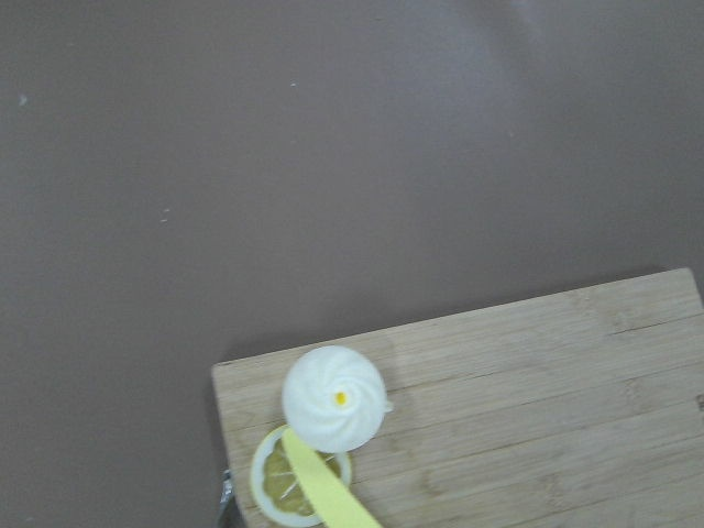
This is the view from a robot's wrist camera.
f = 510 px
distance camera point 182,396 30.6 centimeters
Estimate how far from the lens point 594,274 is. 36.0 centimeters
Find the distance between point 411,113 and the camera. 36.6 centimeters
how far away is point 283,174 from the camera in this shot 34.5 centimeters
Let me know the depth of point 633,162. 38.1 centimeters
